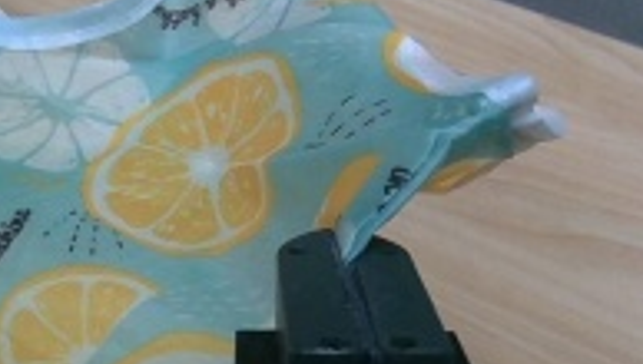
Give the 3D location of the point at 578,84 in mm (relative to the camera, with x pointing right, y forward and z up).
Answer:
(111, 325, 42)

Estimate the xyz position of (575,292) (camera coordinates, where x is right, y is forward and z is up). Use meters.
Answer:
(0.088, 0.254, -0.039)

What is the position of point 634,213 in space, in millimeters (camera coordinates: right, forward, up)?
(118, 279, -12)

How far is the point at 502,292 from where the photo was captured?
25.2cm

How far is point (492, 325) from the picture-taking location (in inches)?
9.56

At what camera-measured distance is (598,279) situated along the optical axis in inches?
10.15

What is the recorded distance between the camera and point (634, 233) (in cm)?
27.3

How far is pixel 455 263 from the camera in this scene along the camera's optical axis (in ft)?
0.849

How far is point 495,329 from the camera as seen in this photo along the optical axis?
9.54 inches

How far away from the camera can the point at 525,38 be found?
0.344 metres

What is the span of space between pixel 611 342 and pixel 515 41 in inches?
6.06

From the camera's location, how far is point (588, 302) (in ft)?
0.825

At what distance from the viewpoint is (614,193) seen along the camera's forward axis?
0.936 feet
